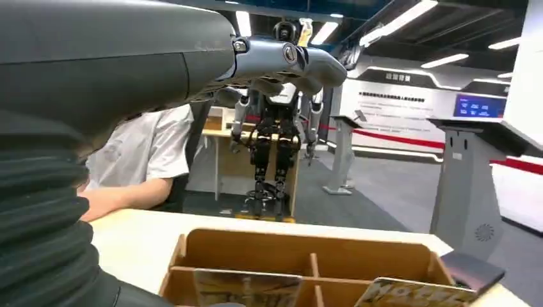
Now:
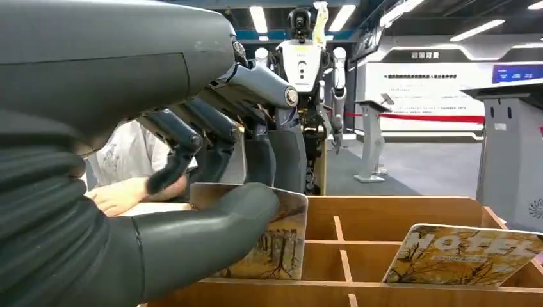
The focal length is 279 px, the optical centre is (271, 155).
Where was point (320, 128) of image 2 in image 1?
[295, 138]
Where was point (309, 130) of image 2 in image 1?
[284, 140]
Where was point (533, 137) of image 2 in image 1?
[483, 170]
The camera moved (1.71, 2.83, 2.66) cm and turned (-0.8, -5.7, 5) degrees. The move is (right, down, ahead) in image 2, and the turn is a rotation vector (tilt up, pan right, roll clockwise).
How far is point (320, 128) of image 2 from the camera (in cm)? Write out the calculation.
In image 1: (295, 138)
Lens distortion: small
Corrected for the turn = (295, 138) rotated by (0.8, 5.7, -5) degrees = (322, 131)
Shift in y = 131 - 128 = 3 px, too small to triangulate
Estimated depth ≈ 217.8 cm
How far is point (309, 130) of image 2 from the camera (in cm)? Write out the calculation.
In image 1: (284, 140)
Lens distortion: small
Corrected for the turn = (284, 140) rotated by (0.8, 5.7, -5) degrees = (310, 134)
Shift in y = 134 - 130 = 4 px, too small to triangulate
Estimated depth ≈ 214.3 cm
